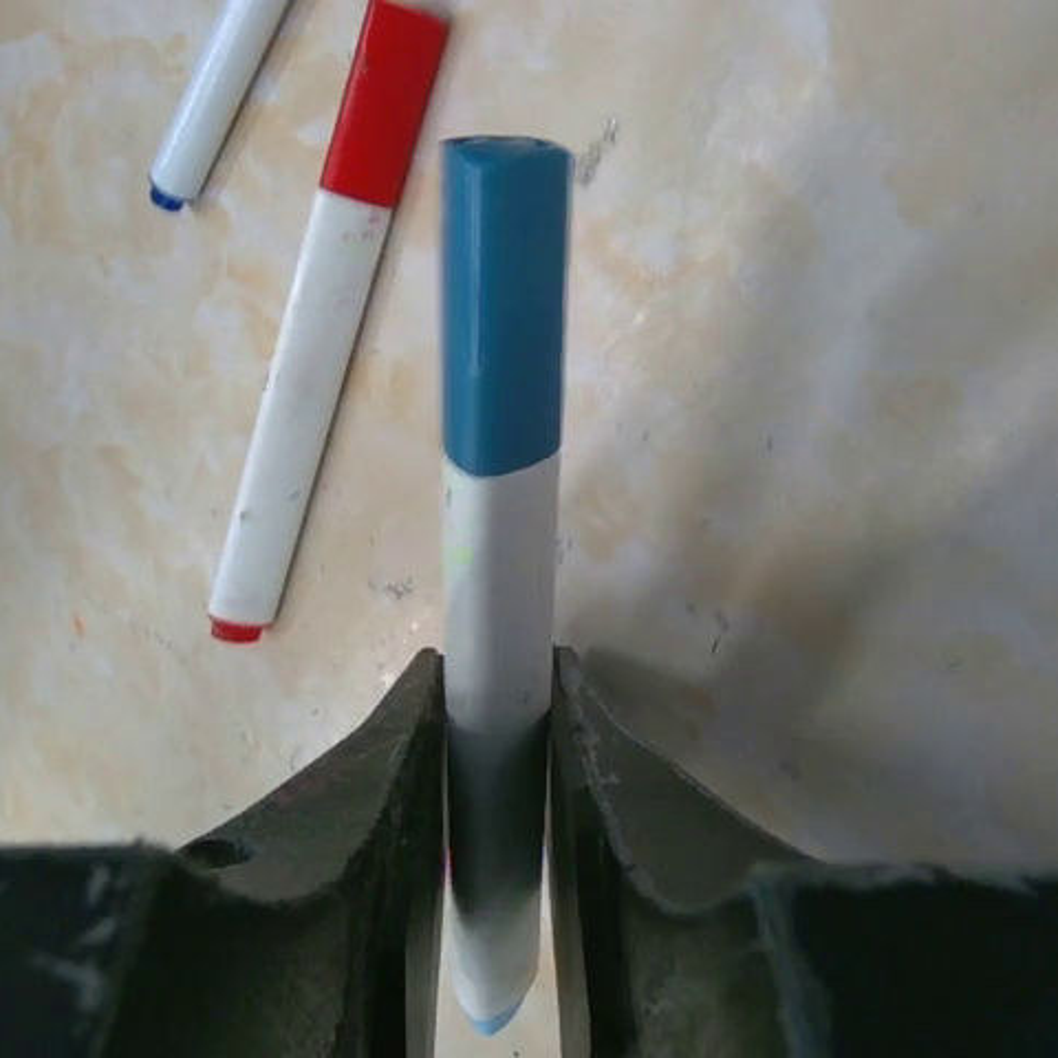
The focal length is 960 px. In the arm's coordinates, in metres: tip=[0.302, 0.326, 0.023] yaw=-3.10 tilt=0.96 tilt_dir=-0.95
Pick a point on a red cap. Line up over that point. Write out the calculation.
Red cap: at (386, 144)
Where the gripper would land: (532, 657)
Offset right in the image ≈ -0.023 m
Offset up in the image ≈ 0.082 m
Image right, in the arm's axes = (cos(yaw), sin(yaw)) = (cos(-3.10), sin(-3.10)) = (-0.999, -0.042)
Image up, in the arm's axes = (-sin(yaw), cos(yaw)) = (0.042, -0.999)
Move = offset right · image right + offset up · image up = -0.023 · (-0.999, -0.042) + 0.082 · (0.042, -0.999) = (0.026, -0.081) m
New position = tip + move = (0.302, 0.326) + (0.026, -0.081) = (0.328, 0.245) m
Length of the move = √(0.026² + (-0.081)²) = 0.085 m
Already lined up (within 0.02 m)? 0.085 ≥ 0.02, so no
